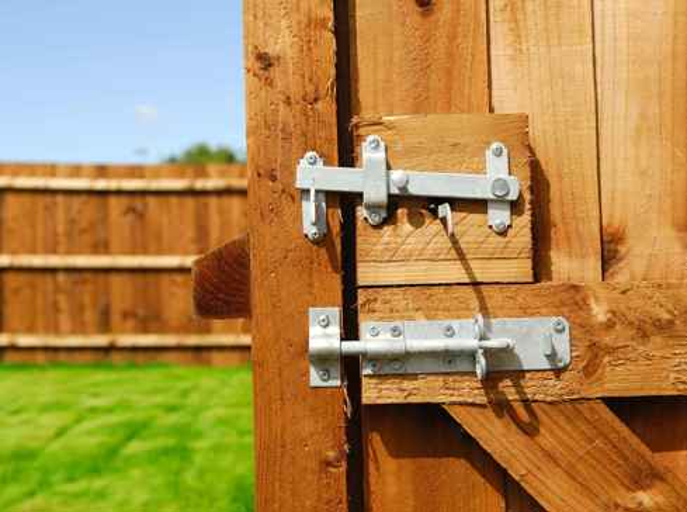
Question: I want to know how far the metal gate latch near (437, 345) is from the camera. No need to be exact.
Answer: 78 centimetres

Question: Under 110 centimetres from the camera, the surface at (611, 34)? Write 1 for yes and 0 for no.
Answer: 1

Question: Find the depth of the surface at (495, 106). No need to be exact.
Answer: 82 centimetres

Question: Give an estimate of the distance between the metal gate latch near (437, 345) and the surface at (614, 14). No need to be exact.
Answer: 30 centimetres

Question: Quick one: depth of the surface at (614, 14)? No need to be exact.
Answer: 82 centimetres

Question: Compute the norm of the vector from the surface at (611, 34) to the surface at (555, 362). No need to be exact.
Answer: 27 centimetres

Question: Give me the depth of the surface at (555, 362). No need to be exact.
Answer: 80 centimetres

